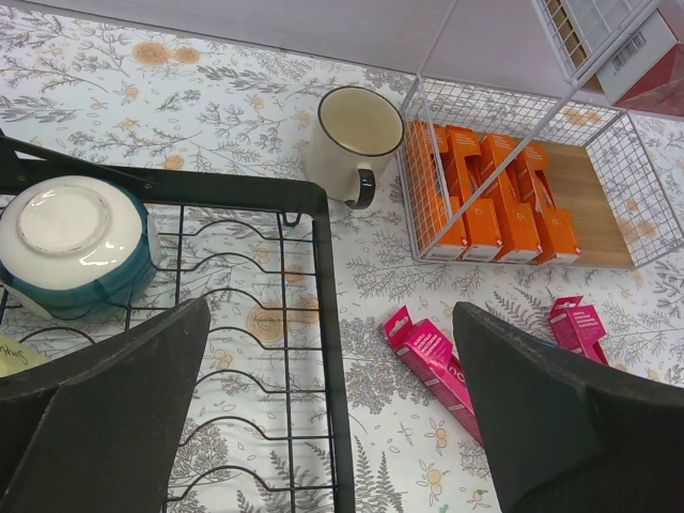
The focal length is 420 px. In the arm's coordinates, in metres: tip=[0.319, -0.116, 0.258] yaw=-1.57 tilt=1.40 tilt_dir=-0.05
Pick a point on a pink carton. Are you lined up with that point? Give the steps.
Pink carton: at (578, 328)
Going straight down, the gripper lands at: (254, 415)
Offset right in the image ≈ 0.317 m
Offset up in the image ≈ 0.095 m
Image right, in the arm's axes = (cos(yaw), sin(yaw)) = (cos(-1.57), sin(-1.57)) = (0.001, -1.000)
Image up, in the arm's axes = (-sin(yaw), cos(yaw)) = (1.000, 0.001)
Move = offset right × image right + offset up × image up = 0.317 × (0.001, -1.000) + 0.095 × (1.000, 0.001) = (0.095, -0.317) m
New position = tip + move = (0.319, -0.116) + (0.095, -0.317) = (0.414, -0.433) m
Length of the move = √(0.095² + (-0.317)²) = 0.331 m
Lined up (within 0.02 m)? 0.331 ≥ 0.02, so no
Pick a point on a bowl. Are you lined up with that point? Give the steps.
Bowl: at (79, 248)
Going straight down, the gripper lands at: (254, 415)
Offset right in the image ≈ -0.139 m
Offset up in the image ≈ 0.088 m
Image right, in the arm's axes = (cos(yaw), sin(yaw)) = (cos(-1.57), sin(-1.57)) = (0.001, -1.000)
Image up, in the arm's axes = (-sin(yaw), cos(yaw)) = (1.000, 0.001)
Move = offset right × image right + offset up × image up = -0.139 × (0.001, -1.000) + 0.088 × (1.000, 0.001) = (0.088, 0.139) m
New position = tip + move = (0.319, -0.116) + (0.088, 0.139) = (0.407, 0.023) m
Length of the move = √(0.088² + 0.139²) = 0.165 m
Lined up (within 0.02 m)? 0.165 ≥ 0.02, so no
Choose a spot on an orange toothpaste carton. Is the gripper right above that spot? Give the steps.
Orange toothpaste carton: at (483, 234)
Going straight down, the gripper lands at: (254, 415)
Offset right in the image ≈ 0.209 m
Offset up in the image ≈ 0.179 m
Image right, in the arm's axes = (cos(yaw), sin(yaw)) = (cos(-1.57), sin(-1.57)) = (0.001, -1.000)
Image up, in the arm's axes = (-sin(yaw), cos(yaw)) = (1.000, 0.001)
Move = offset right × image right + offset up × image up = 0.209 × (0.001, -1.000) + 0.179 × (1.000, 0.001) = (0.179, -0.209) m
New position = tip + move = (0.319, -0.116) + (0.179, -0.209) = (0.498, -0.325) m
Length of the move = √(0.179² + (-0.209)²) = 0.275 m
Lined up (within 0.02 m)? 0.275 ≥ 0.02, so no
